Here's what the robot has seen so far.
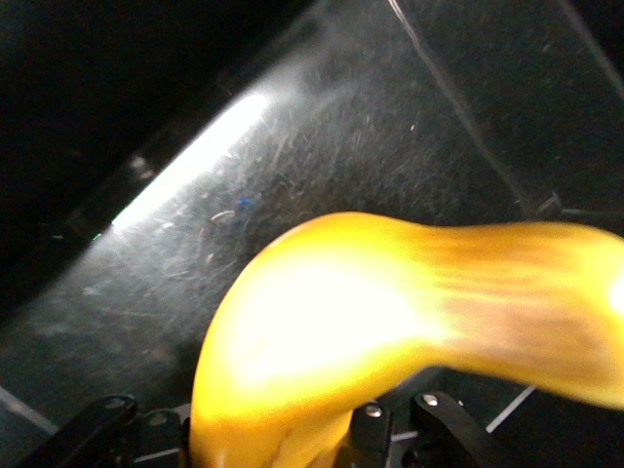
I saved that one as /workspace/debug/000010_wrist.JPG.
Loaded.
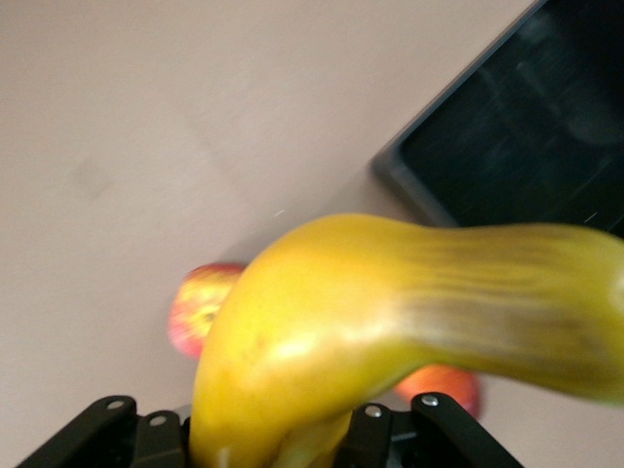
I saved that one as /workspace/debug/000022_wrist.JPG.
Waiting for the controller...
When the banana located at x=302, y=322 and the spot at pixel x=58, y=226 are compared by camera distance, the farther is the spot at pixel x=58, y=226.
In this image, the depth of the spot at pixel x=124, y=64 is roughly 31 centimeters.
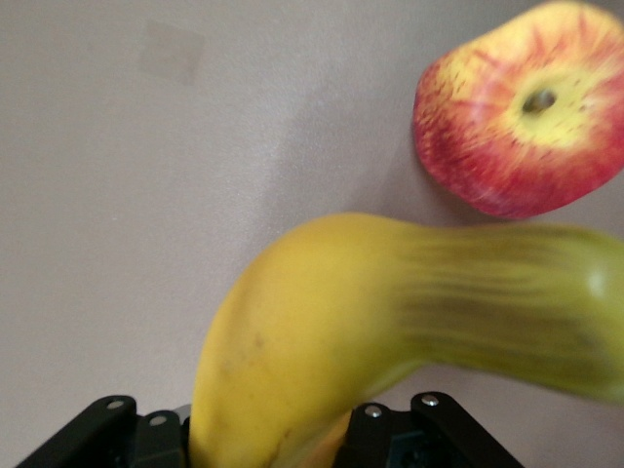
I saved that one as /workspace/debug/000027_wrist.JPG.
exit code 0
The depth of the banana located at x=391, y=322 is 15 centimeters.
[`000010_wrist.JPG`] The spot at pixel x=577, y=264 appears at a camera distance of 9 centimeters.
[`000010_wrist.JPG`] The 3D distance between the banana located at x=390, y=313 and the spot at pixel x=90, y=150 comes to 12 centimeters.
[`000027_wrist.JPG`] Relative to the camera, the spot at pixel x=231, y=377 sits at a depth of 14 centimeters.
